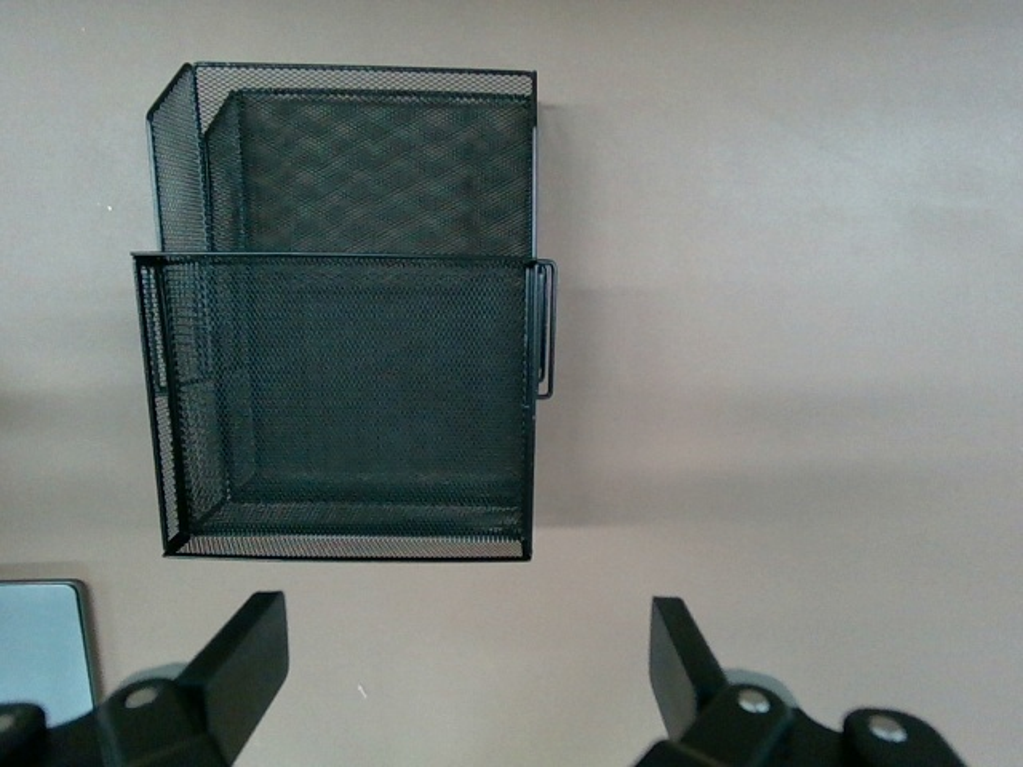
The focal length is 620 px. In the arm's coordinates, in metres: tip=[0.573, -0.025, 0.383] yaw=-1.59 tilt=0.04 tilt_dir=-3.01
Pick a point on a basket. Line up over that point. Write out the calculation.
Basket: at (346, 294)
Spot straight below the gripper: (496, 388)
Offset right in the picture ~ -0.127 m
Offset up in the picture ~ 0.082 m
Picture right, in the arm's axes = (cos(yaw), sin(yaw)) = (cos(-1.59), sin(-1.59)) = (-0.019, -1.000)
Picture up, in the arm's axes = (-sin(yaw), cos(yaw)) = (1.000, -0.019)
Move = offset right * picture right + offset up * picture up = -0.127 * (-0.019, -1.000) + 0.082 * (1.000, -0.019) = (0.084, 0.125) m
New position = tip + move = (0.573, -0.025) + (0.084, 0.125) = (0.657, 0.100) m
Length of the move = sqrt(0.084**2 + 0.125**2) = 0.151 m
Already lined up (within 0.02 m)? 0.151 >= 0.02, so no
